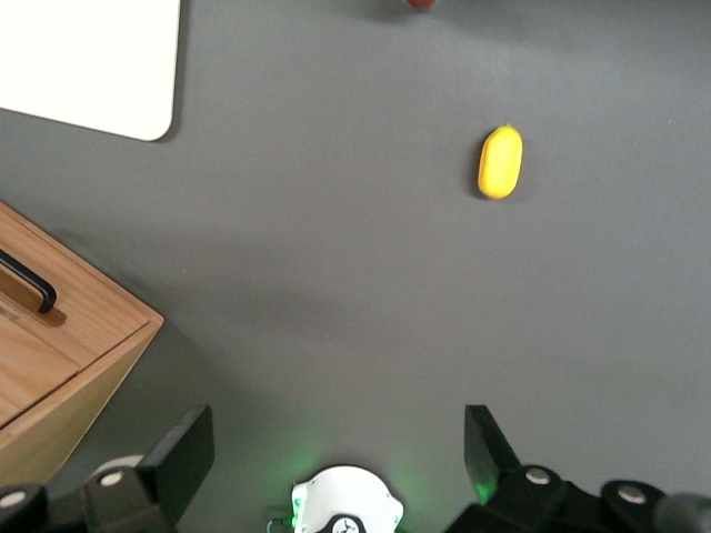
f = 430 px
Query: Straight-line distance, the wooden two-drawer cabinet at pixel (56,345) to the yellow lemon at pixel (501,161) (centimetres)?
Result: about 54.9 cm
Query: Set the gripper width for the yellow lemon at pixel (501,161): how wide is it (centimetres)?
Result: about 4.7 cm
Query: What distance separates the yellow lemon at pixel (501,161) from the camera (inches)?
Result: about 19.6 in
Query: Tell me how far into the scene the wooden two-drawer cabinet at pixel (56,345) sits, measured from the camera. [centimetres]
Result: about 47.7 cm
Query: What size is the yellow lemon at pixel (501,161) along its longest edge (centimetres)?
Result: about 8.7 cm
